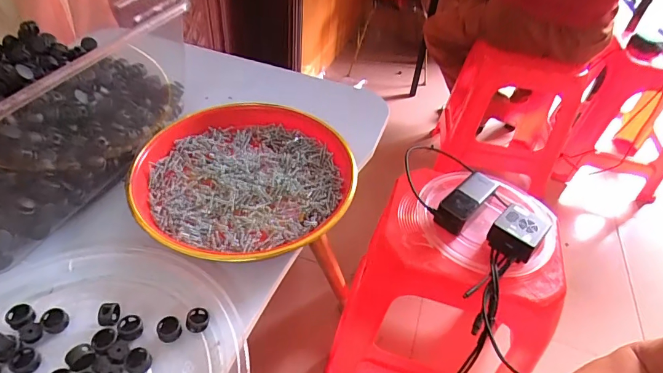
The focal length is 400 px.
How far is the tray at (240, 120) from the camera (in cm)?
41.5
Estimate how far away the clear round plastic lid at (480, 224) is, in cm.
71.6
